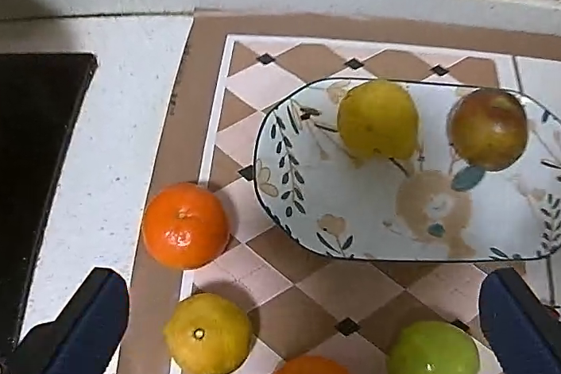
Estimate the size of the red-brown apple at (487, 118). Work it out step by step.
Actual span: about 6.3 cm
Edge pixels: (487, 88), (487, 170)
Span in pixels = 170 - 88 = 82 px
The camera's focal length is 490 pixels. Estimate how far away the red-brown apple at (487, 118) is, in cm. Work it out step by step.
Distance = focal length * actual span / span in pixels = 490 * 6.3 / 82 = 37.6 cm
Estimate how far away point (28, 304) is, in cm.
33.0
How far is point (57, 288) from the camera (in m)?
0.338
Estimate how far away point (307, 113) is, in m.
0.401
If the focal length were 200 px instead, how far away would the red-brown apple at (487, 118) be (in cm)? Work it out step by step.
Distance = focal length * actual span / span in pixels = 200 * 6.3 / 82 = 15.4 cm
